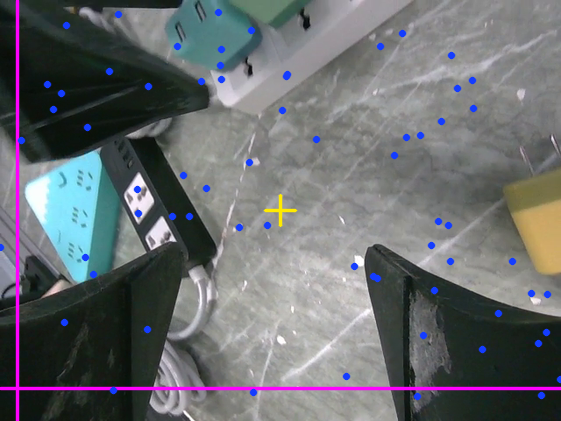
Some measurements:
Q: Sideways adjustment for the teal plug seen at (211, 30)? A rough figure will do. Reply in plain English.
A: 4 cm to the left, more or less.
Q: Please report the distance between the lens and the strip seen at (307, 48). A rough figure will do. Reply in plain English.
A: Roughly 22 cm from the viewpoint.
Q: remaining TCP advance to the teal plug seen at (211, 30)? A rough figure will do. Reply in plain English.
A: Something like 12 cm.
